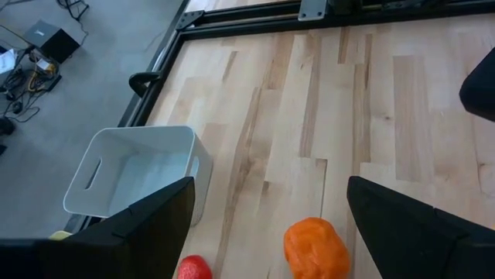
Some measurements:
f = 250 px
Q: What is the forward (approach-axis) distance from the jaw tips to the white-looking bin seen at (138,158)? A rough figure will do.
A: 0.33 m
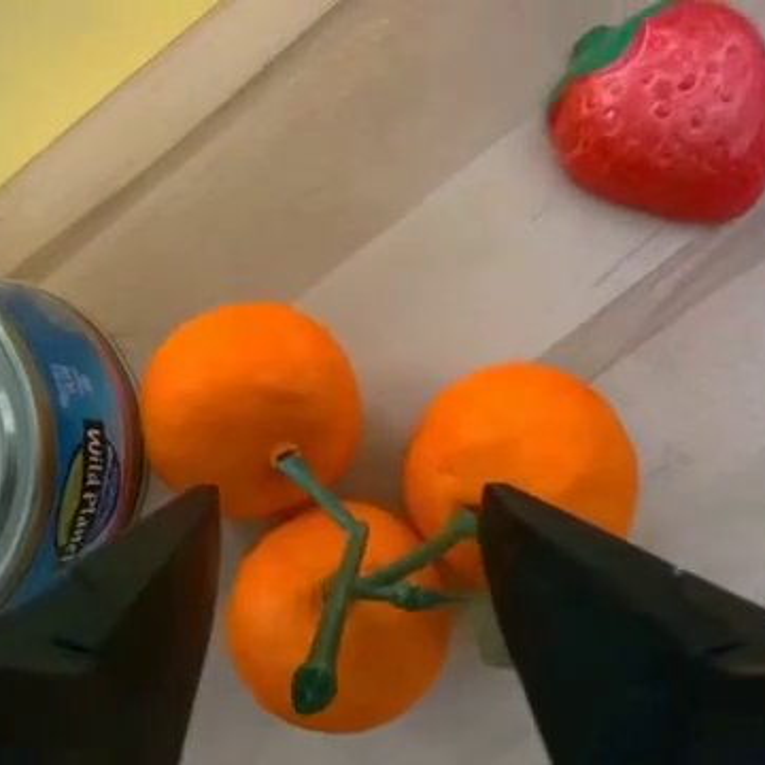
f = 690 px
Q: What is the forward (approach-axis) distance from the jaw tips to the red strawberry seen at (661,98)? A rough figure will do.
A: 0.05 m
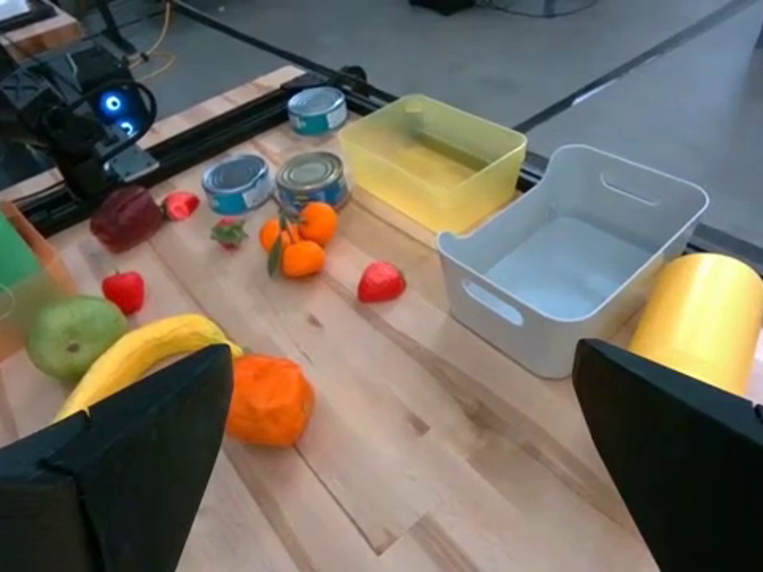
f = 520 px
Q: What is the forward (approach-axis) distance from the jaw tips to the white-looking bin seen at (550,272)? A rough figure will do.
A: 0.36 m
